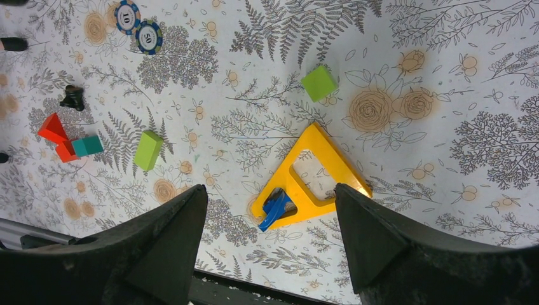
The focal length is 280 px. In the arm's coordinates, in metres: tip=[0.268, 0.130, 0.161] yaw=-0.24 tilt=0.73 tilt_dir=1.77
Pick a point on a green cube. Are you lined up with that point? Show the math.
Green cube: at (319, 82)
Spot straight below the gripper: (321, 144)
Error right in the picture ~ -0.002 m
Error up in the picture ~ 0.059 m
Picture right, in the arm's axes = (cos(yaw), sin(yaw)) = (cos(-0.24), sin(-0.24)) = (0.971, -0.238)
Picture up, in the arm's axes = (-sin(yaw), cos(yaw)) = (0.238, 0.971)
Move = error right * picture right + error up * picture up = -0.002 * (0.971, -0.238) + 0.059 * (0.238, 0.971) = (0.012, 0.058) m
Goal = tip + move = (0.268, 0.130) + (0.012, 0.058) = (0.280, 0.188) m
Length of the move = sqrt(0.012**2 + 0.058**2) = 0.059 m
Lined up (within 0.02 m)? 0.059 >= 0.02, so no
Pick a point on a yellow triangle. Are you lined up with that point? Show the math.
Yellow triangle: at (313, 141)
Spot straight below the gripper: (321, 144)
Error right in the picture ~ -0.009 m
Error up in the picture ~ 0.002 m
Picture right, in the arm's axes = (cos(yaw), sin(yaw)) = (cos(-0.24), sin(-0.24)) = (0.971, -0.238)
Picture up, in the arm's axes = (-sin(yaw), cos(yaw)) = (0.238, 0.971)
Move = error right * picture right + error up * picture up = -0.009 * (0.971, -0.238) + 0.002 * (0.238, 0.971) = (-0.008, 0.004) m
Goal = tip + move = (0.268, 0.130) + (-0.008, 0.004) = (0.260, 0.134) m
Length of the move = sqrt((-0.008)**2 + 0.004**2) = 0.009 m
Lined up (within 0.02 m)? 0.009 < 0.02, so yes
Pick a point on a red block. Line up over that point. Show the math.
Red block: at (51, 131)
Spot straight below the gripper: (321, 144)
Error right in the picture ~ -0.412 m
Error up in the picture ~ -0.005 m (as if seen from straight overhead; perspective puts the point's pixel above the landing spot)
Picture right, in the arm's axes = (cos(yaw), sin(yaw)) = (cos(-0.24), sin(-0.24)) = (0.971, -0.238)
Picture up, in the arm's axes = (-sin(yaw), cos(yaw)) = (0.238, 0.971)
Move = error right * picture right + error up * picture up = -0.412 * (0.971, -0.238) + (-0.005) * (0.238, 0.971) = (-0.401, 0.093) m
Goal = tip + move = (0.268, 0.130) + (-0.401, 0.093) = (-0.133, 0.223) m
Length of the move = sqrt((-0.401)**2 + 0.093**2) = 0.412 m
Lined up to begin with (within 0.02 m)? 0.412 >= 0.02, so no
